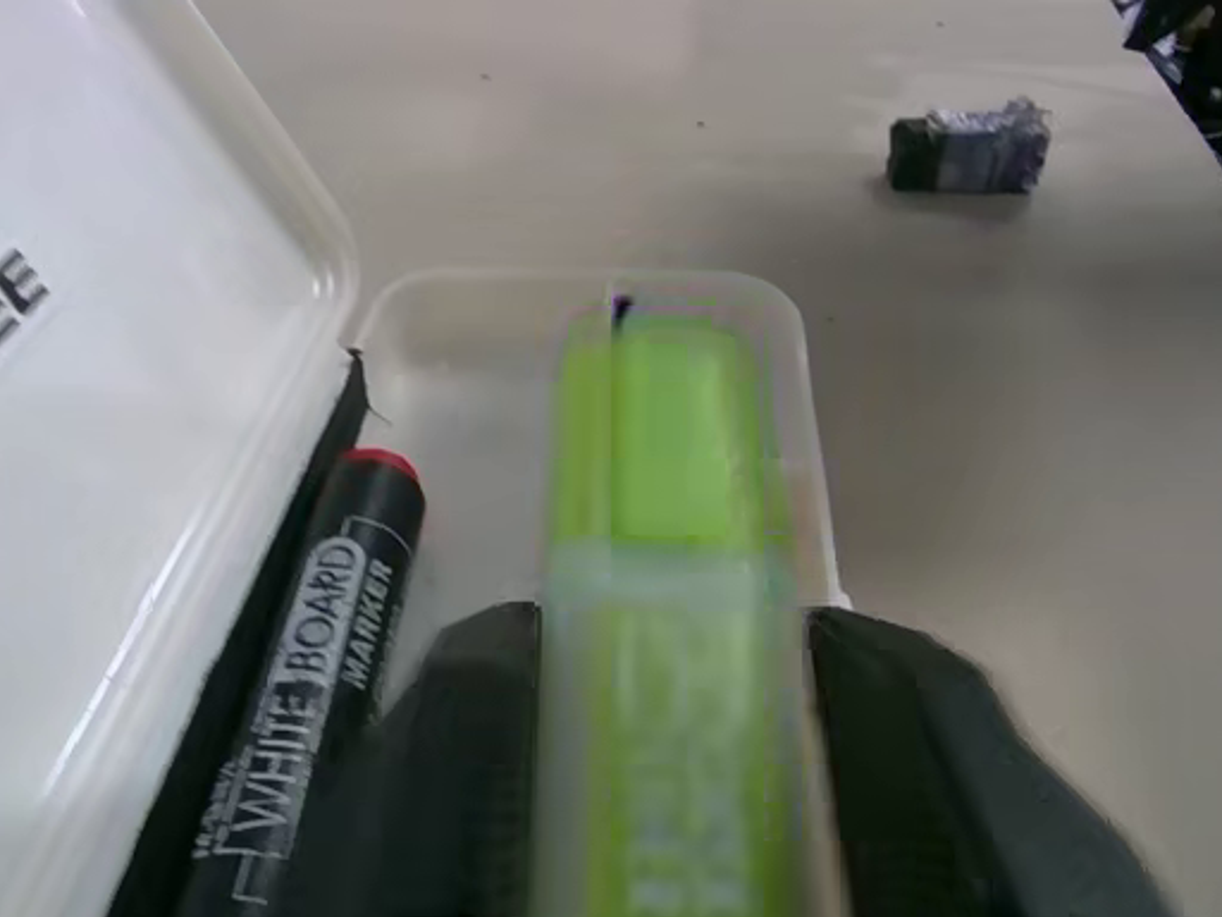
In reality, the small dark block is 2.0 centimeters wide.
From one end to the other, the small dark block is roughly 4.1 centimeters.
As for the lime-green marker at x=669, y=719 and the small dark block, the farther away is the small dark block.
Measured from the camera, the red marker at x=254, y=813 is 10.9 centimeters away.
